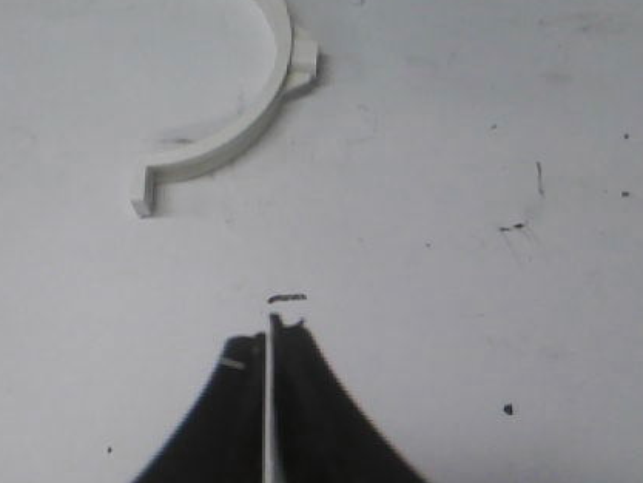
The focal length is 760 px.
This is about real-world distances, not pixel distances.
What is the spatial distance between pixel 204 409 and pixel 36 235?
246mm

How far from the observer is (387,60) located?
34.7cm

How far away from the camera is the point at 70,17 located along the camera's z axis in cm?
34.3

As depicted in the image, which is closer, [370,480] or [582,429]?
[370,480]

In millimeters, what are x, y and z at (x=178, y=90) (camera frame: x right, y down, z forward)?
(-65, -68, 336)

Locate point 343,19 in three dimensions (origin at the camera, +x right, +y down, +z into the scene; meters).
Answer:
(0.010, -0.104, 0.352)

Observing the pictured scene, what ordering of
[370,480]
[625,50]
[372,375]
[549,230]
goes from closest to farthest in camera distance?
[370,480]
[372,375]
[549,230]
[625,50]

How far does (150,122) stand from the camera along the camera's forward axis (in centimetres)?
33.1

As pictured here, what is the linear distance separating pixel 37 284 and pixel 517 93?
0.224 metres

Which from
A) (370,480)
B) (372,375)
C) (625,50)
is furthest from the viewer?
(625,50)

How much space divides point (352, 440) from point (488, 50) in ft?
0.975

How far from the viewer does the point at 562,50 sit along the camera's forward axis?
1.159 ft

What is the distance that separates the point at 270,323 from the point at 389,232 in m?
0.063

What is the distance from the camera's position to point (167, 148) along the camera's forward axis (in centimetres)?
32.8

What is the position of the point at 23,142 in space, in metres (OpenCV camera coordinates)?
(-0.131, -0.043, 0.323)

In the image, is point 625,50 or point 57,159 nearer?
point 57,159

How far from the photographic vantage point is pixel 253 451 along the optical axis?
84 mm

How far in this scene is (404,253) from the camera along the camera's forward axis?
0.319 metres

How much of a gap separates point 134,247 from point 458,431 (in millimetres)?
146

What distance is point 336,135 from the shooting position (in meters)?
0.334

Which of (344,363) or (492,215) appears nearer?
(344,363)

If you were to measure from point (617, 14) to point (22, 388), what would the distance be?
308 mm

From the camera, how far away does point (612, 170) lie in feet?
1.105
